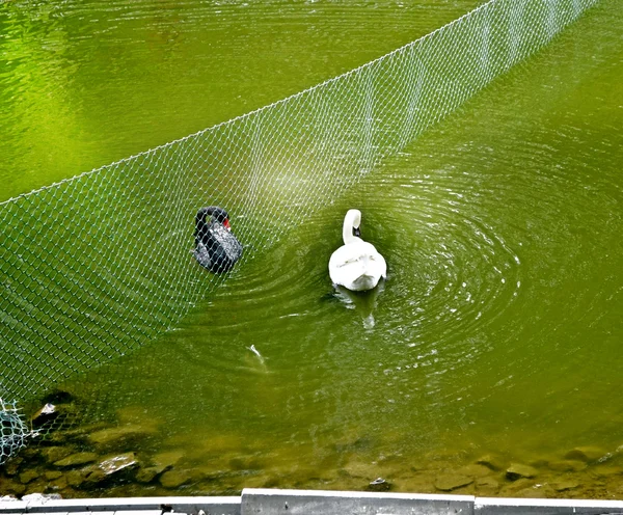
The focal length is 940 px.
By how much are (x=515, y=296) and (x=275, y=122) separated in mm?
4730

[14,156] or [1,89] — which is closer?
[14,156]

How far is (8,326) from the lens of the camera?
8.05m

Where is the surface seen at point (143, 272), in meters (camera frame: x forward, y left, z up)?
(8.75, 1.57, -0.14)

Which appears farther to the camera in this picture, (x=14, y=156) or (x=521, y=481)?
(x=14, y=156)

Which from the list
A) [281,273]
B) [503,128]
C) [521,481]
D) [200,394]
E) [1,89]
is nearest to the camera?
[521,481]

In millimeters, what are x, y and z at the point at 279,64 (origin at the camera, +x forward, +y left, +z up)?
(13820, 467, 2843)

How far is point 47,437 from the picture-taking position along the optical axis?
6.77 meters

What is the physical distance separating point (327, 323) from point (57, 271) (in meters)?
2.68

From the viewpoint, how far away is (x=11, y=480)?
635cm

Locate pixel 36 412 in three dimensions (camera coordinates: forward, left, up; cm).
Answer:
(701, 206, -116)

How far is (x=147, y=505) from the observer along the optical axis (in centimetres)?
535

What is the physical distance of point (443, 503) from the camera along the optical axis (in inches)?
201

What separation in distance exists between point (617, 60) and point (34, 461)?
33.0 ft

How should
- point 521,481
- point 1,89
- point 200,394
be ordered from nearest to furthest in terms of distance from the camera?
point 521,481 → point 200,394 → point 1,89

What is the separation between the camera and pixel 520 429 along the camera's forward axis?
6562mm

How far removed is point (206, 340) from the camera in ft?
25.7

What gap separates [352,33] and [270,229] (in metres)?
6.45

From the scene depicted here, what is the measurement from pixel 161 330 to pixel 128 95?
6.10 m

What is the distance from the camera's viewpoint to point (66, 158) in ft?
37.5

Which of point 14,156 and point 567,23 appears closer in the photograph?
point 14,156

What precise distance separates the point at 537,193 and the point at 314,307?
300cm

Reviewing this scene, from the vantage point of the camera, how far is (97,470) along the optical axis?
21.0 ft
